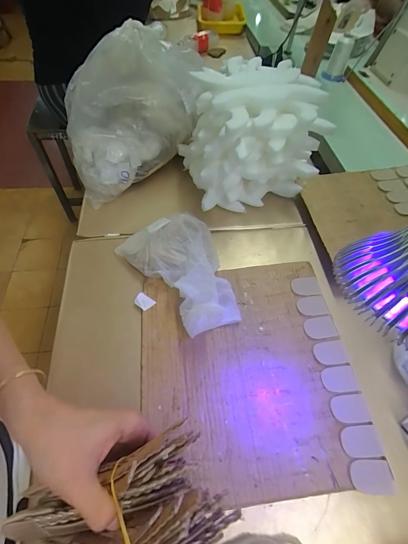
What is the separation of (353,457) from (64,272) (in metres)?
1.268

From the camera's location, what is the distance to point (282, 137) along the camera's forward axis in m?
0.465

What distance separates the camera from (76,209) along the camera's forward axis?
1339 millimetres

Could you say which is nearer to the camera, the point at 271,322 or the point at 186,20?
the point at 271,322

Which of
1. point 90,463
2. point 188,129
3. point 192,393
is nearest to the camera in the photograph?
point 90,463

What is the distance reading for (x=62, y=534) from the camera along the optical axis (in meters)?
0.215

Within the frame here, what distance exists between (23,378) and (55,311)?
102.1 centimetres

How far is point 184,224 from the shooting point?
464 millimetres

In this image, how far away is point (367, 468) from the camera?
1.039 feet

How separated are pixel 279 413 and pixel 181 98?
1.808ft

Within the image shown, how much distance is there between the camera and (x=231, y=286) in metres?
0.428

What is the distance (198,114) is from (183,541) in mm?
558

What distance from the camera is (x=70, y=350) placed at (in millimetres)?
379

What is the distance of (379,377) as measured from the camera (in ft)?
1.262

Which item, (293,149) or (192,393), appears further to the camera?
(293,149)

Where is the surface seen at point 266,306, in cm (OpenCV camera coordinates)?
(9.7, 5.3, 42.9)

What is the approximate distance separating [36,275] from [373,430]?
132.6cm

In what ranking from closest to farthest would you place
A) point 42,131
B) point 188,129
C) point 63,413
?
point 63,413 → point 188,129 → point 42,131

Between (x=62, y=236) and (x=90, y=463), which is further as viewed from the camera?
(x=62, y=236)

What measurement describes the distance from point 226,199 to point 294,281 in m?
0.201

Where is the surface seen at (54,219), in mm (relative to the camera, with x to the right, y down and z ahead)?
(-749, -262, 1374)

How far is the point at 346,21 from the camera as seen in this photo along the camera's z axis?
0.871 meters

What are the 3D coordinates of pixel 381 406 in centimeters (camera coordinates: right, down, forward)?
(23.3, 17.6, 35.8)
